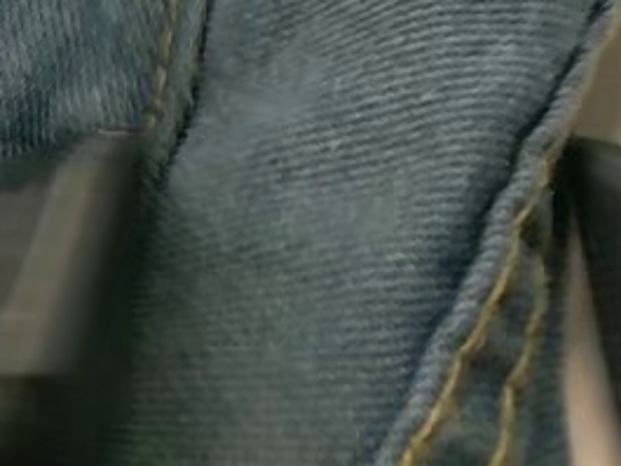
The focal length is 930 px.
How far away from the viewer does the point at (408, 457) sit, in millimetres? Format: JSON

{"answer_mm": 74}

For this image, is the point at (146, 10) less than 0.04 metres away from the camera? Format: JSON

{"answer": false}

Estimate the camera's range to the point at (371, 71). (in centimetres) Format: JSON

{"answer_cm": 8.2}

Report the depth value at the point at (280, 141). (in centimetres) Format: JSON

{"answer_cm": 8.6}

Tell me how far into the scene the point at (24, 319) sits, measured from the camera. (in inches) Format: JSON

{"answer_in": 2.4}

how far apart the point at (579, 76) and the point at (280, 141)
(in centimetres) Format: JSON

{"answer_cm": 2.8}

